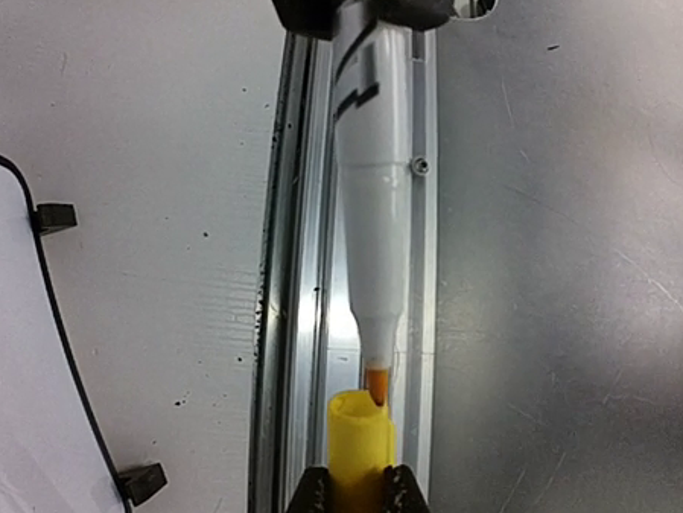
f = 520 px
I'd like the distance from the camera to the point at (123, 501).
approx. 24.4 centimetres
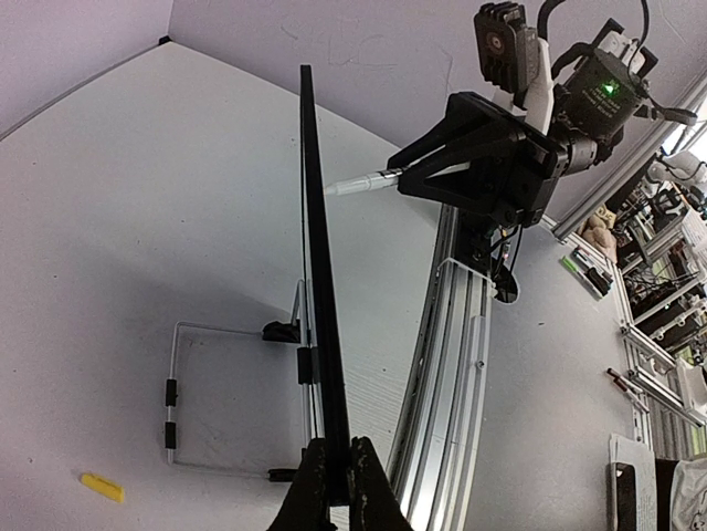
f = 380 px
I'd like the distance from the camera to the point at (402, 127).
approx. 76.2 centimetres
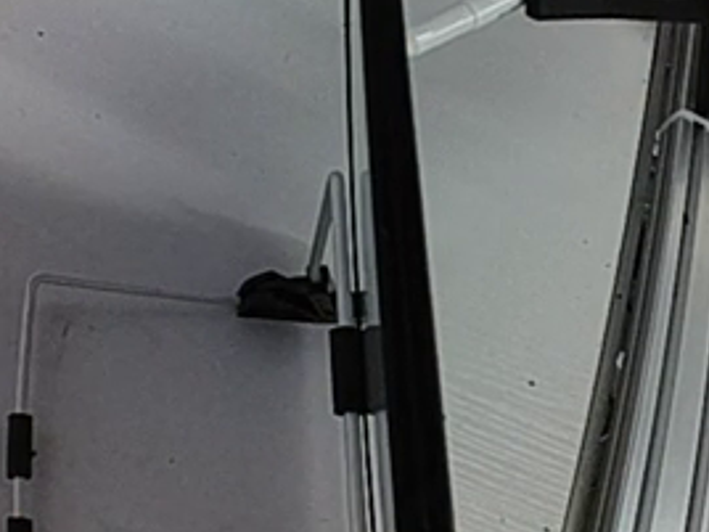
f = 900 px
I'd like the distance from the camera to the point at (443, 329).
approx. 45.2 centimetres
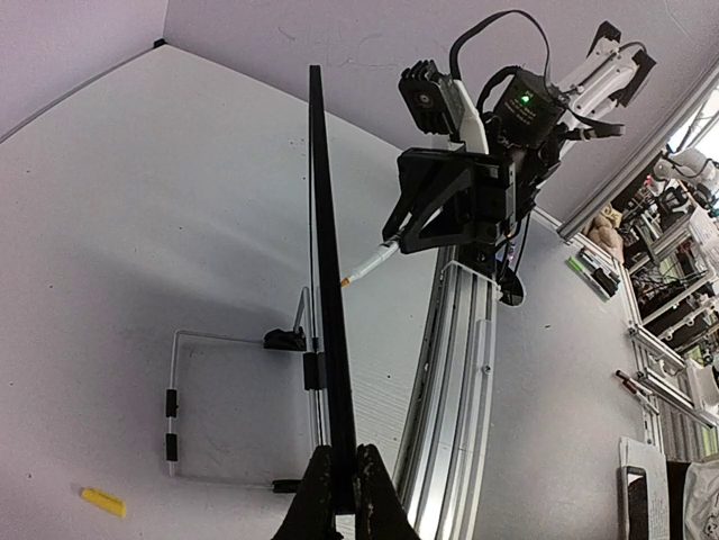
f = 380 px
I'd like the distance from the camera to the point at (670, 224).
approx. 317.4 centimetres
